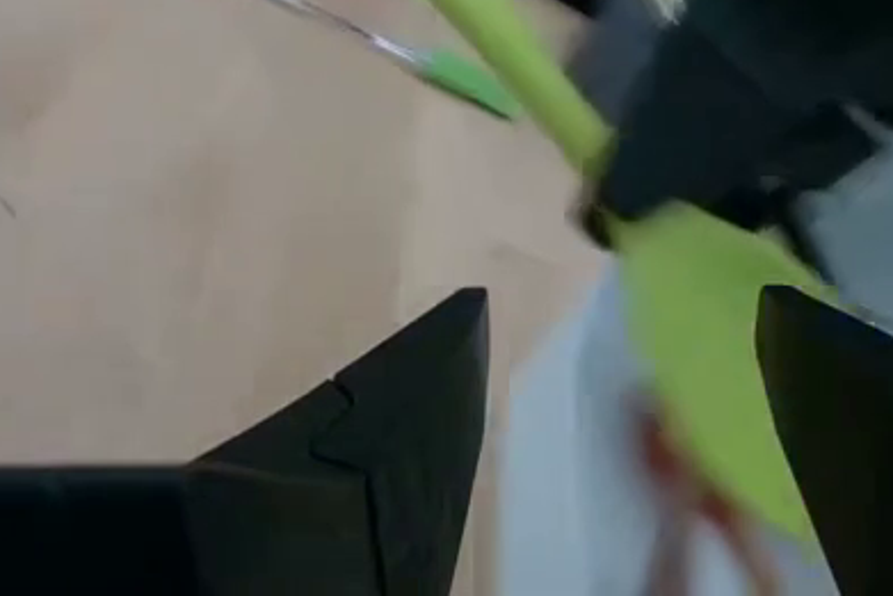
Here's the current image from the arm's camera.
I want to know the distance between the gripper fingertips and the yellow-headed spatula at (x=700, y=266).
~3.7 centimeters.
